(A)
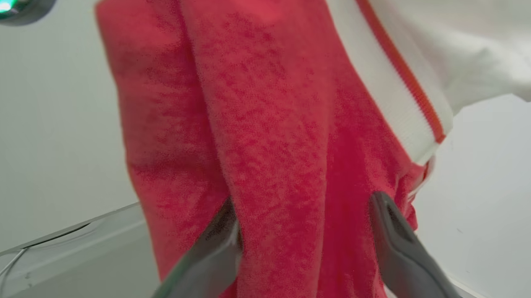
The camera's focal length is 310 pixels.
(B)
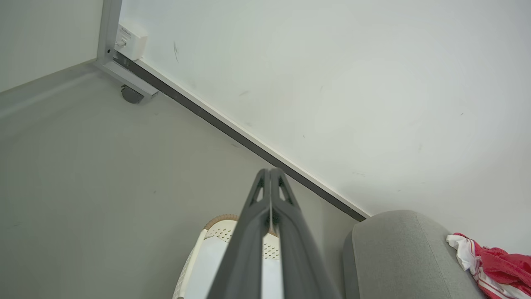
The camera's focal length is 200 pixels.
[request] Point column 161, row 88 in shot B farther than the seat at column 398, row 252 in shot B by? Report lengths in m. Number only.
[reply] 0.206
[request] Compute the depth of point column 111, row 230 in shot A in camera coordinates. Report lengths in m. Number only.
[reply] 0.753
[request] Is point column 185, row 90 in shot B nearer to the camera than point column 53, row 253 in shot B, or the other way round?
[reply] point column 53, row 253 in shot B
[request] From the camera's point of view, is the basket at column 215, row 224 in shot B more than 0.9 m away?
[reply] nope
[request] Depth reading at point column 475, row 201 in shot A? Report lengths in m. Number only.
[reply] 0.515
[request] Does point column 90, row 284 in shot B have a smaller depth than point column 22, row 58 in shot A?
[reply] yep
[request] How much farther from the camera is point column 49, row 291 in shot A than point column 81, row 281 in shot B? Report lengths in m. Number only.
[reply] 0.267
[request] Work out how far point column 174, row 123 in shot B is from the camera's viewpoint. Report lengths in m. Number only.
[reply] 0.718
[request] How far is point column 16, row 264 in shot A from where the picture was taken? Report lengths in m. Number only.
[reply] 0.643
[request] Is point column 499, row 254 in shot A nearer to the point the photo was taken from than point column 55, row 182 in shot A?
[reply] yep
